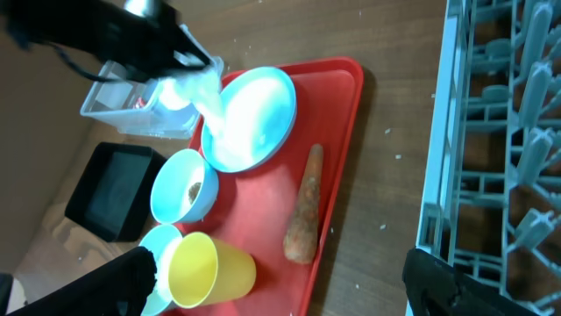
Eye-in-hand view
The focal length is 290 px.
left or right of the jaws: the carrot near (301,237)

right

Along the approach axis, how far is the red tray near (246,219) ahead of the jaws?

around 0.249 m

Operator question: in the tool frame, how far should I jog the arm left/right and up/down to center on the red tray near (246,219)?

0.044 m to the left / 0.170 m down

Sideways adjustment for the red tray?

0.044 m to the left

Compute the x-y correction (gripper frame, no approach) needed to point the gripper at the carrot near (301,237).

0.024 m to the right / 0.132 m down

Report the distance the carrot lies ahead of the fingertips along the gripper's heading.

around 0.168 m

